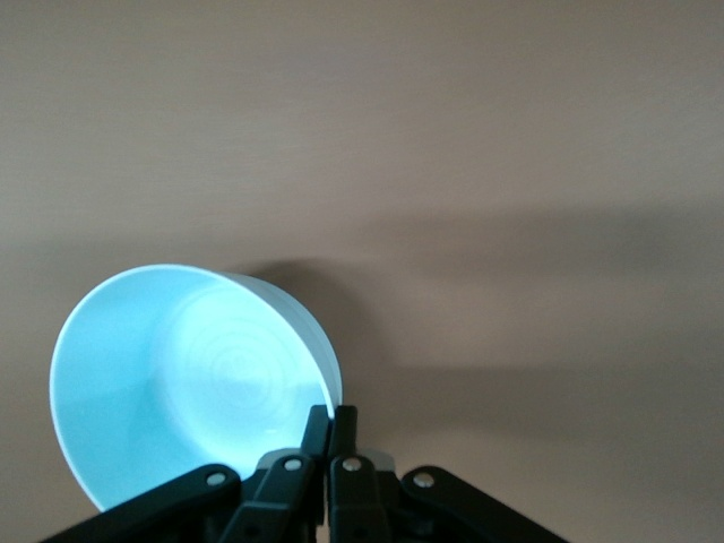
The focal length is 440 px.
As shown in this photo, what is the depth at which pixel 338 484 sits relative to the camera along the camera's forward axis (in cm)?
10.9

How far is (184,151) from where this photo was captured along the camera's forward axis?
0.699 ft

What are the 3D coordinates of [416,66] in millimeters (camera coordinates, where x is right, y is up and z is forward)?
(23, 91, 191)

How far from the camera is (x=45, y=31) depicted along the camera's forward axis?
0.213 m

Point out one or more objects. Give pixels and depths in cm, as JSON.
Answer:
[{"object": "blue bowl", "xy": [188, 379], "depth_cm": 19.2}]

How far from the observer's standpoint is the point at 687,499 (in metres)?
0.207

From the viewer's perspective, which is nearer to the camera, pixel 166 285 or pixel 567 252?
pixel 166 285

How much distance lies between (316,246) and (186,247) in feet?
0.225

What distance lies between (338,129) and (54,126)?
148 millimetres

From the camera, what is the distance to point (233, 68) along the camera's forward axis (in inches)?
7.99

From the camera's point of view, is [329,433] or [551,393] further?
[551,393]

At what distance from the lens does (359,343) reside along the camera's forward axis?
0.703 ft

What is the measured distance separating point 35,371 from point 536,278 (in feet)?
0.910

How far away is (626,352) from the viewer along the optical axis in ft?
0.654

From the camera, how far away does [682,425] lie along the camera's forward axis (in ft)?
0.662

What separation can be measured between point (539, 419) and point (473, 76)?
0.161 m

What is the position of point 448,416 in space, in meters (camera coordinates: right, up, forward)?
(0.041, -0.070, 0.214)

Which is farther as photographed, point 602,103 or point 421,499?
point 602,103
